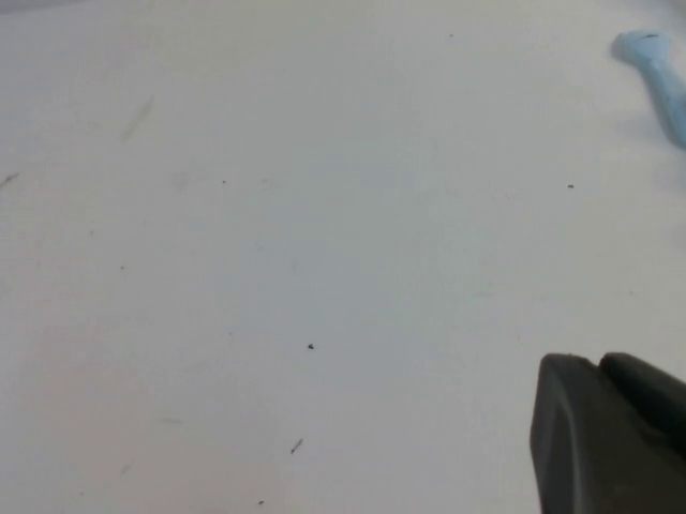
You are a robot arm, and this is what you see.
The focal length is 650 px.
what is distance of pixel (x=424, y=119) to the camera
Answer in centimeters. Pixel (x=424, y=119) sits about 45.8 cm away.
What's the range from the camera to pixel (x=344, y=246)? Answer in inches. Roughly 14.4 in.
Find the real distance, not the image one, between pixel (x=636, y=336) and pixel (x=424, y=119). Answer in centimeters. My estimate is 22.9 cm.
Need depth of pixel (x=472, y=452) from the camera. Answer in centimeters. I'd say 25.6 cm.
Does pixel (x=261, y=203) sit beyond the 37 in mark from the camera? No
